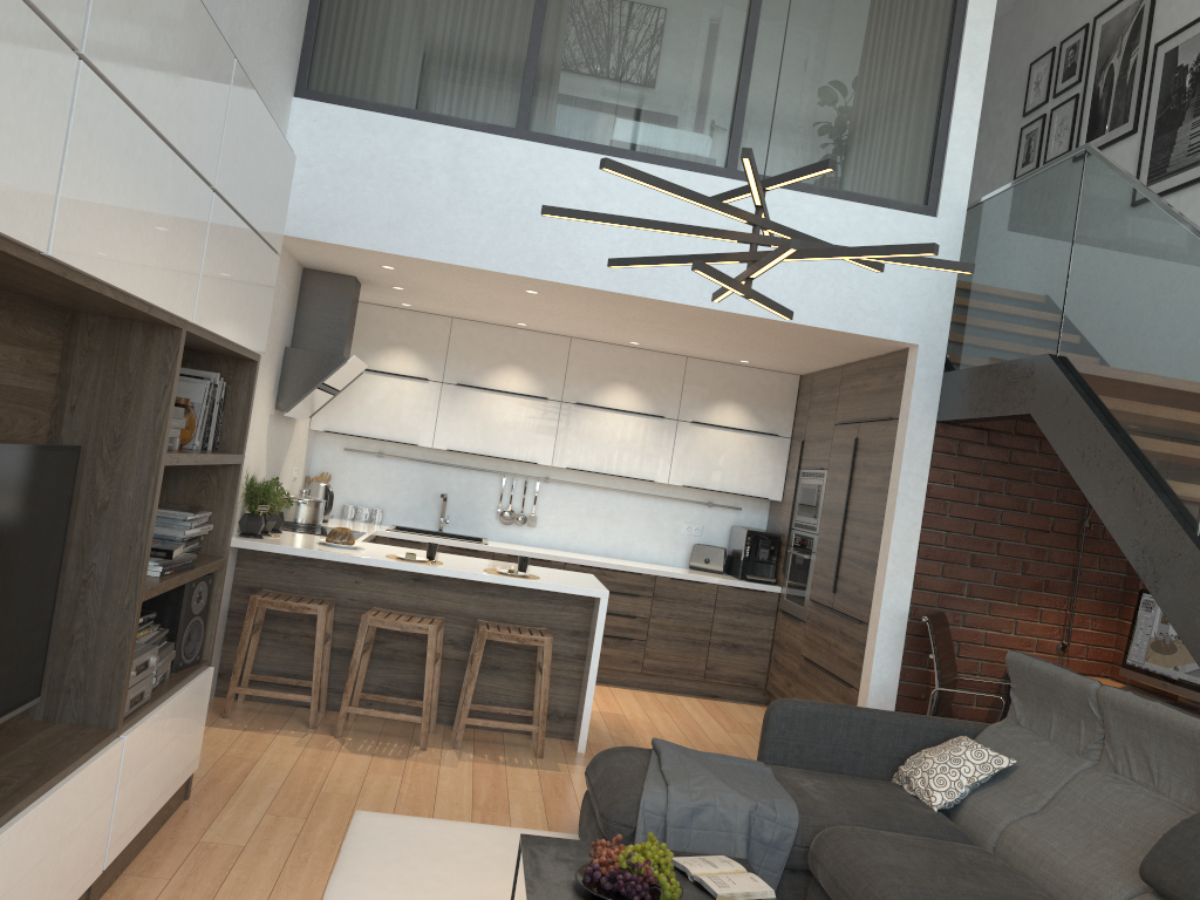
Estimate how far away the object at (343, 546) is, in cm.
563.5
